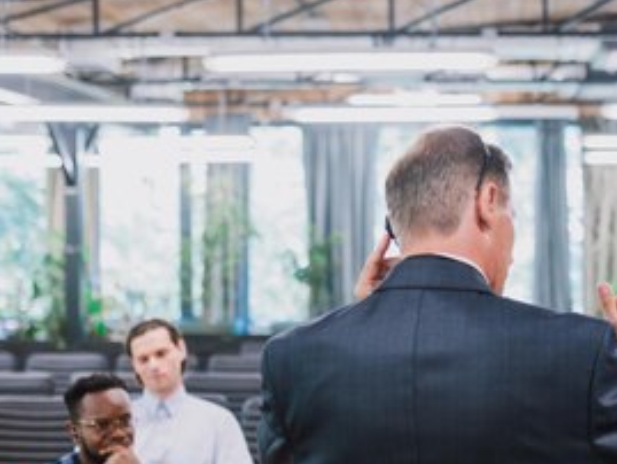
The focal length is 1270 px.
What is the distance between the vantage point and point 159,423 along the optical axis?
5.23 metres

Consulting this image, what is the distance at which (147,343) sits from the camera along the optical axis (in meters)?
5.25

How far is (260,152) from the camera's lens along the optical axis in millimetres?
14287

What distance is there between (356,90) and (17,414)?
1077 cm

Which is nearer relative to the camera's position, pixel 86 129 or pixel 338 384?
pixel 338 384

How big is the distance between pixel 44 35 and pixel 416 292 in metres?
12.1

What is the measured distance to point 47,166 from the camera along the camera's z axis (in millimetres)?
17533

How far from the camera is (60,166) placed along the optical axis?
54.5ft

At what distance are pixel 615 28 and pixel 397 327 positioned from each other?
1366 centimetres

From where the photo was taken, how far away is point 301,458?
1.76 meters

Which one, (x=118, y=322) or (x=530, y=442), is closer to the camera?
(x=530, y=442)

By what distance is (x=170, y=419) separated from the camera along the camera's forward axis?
5.22 metres

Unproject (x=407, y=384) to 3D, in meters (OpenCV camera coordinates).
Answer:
(0.12, 0.19, 1.60)

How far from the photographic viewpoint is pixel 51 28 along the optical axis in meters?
14.5

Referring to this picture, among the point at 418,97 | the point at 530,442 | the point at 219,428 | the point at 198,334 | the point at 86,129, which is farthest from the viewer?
the point at 86,129

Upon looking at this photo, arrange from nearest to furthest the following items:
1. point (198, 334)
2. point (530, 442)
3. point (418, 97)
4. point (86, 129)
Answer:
point (530, 442) < point (418, 97) < point (198, 334) < point (86, 129)

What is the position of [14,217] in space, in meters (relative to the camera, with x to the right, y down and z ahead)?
(-4.18, -0.20, 18.86)

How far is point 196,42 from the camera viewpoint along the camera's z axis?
10.9m

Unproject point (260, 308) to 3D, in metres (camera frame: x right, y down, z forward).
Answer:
(-0.70, 1.14, 18.87)

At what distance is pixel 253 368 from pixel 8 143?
4721mm

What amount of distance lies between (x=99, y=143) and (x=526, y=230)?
6413mm

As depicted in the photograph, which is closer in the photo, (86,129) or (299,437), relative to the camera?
(299,437)

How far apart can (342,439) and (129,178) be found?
17648 mm
